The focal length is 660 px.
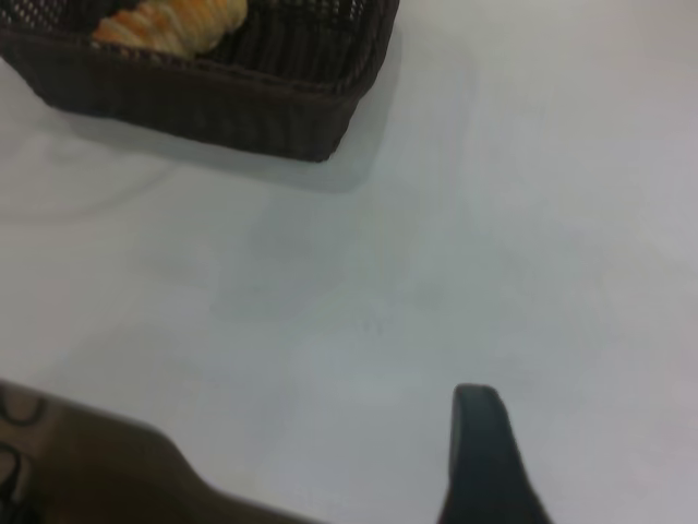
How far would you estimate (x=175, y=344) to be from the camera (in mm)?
443

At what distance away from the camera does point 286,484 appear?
1.331 feet

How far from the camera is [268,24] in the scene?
22.11 inches

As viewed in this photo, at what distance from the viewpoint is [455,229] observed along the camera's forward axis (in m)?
0.491

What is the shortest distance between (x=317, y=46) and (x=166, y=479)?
0.356m

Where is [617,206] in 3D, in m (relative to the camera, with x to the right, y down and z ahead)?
(0.208, -0.046, 0.506)

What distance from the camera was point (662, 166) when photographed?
1.720 feet

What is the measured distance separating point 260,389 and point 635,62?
420mm

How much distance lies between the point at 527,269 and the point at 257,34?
0.293 meters

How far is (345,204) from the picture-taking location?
1.631 ft

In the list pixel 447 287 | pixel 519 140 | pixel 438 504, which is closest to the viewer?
pixel 438 504

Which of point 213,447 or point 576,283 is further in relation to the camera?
point 576,283

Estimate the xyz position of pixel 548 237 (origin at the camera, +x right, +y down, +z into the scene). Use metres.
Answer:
(0.151, -0.022, 0.492)

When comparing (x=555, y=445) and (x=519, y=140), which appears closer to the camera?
(x=555, y=445)

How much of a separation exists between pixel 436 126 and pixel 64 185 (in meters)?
0.288

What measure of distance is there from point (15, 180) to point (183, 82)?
16.5cm

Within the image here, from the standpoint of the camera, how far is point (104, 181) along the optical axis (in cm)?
49.7

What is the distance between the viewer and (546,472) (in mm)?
416

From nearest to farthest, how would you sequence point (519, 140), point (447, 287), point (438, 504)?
point (438, 504) < point (447, 287) < point (519, 140)

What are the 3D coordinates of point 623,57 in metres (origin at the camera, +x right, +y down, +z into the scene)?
(0.240, -0.180, 0.574)

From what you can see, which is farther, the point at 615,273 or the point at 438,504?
the point at 615,273

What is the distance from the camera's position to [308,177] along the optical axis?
1.662 feet

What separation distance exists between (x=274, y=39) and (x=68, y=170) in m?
0.197
